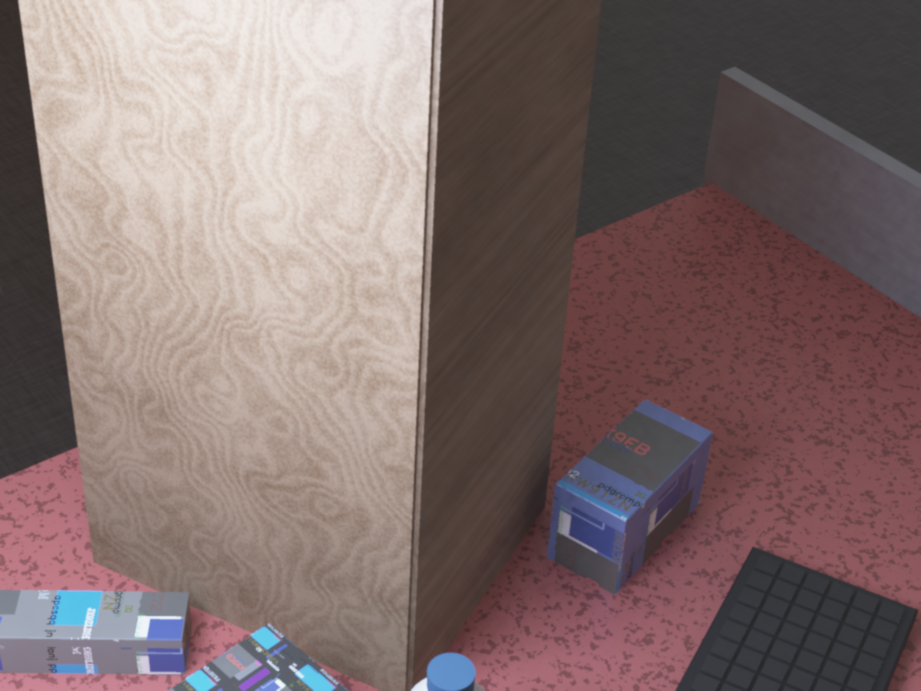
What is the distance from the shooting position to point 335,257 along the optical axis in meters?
0.920

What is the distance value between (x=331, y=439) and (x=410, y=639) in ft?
0.547

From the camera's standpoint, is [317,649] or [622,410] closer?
[317,649]

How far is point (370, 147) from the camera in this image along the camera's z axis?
86.3 centimetres

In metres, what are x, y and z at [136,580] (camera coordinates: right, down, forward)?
(-0.240, 0.174, 1.197)

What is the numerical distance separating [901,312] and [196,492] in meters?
0.729

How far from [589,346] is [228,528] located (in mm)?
452

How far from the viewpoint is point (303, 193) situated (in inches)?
35.59

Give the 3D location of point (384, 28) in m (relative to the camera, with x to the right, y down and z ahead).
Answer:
(-0.039, -0.160, 0.816)

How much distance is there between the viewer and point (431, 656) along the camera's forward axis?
1.133 metres

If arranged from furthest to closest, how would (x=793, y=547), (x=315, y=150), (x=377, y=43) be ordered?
(x=793, y=547), (x=315, y=150), (x=377, y=43)

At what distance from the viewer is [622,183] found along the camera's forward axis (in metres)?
2.804

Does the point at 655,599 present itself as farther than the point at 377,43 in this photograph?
Yes

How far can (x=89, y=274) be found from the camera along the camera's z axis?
103.0 cm

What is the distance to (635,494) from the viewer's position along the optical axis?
1183 millimetres

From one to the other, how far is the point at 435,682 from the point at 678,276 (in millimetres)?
647

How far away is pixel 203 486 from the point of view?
1096mm
